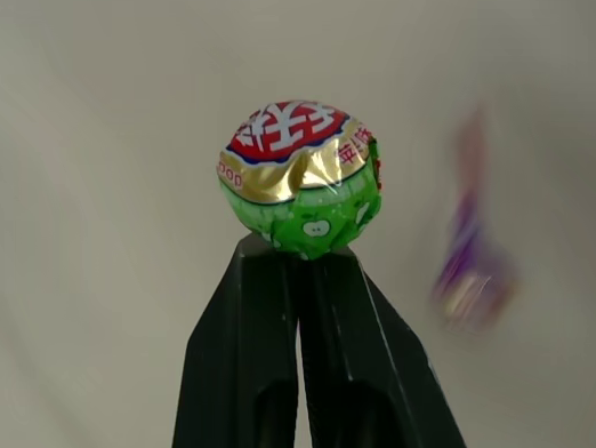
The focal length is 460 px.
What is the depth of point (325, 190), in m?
0.071
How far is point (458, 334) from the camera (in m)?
0.186
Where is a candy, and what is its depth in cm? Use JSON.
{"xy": [299, 165], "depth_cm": 7.2}
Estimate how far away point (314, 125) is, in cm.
7.6
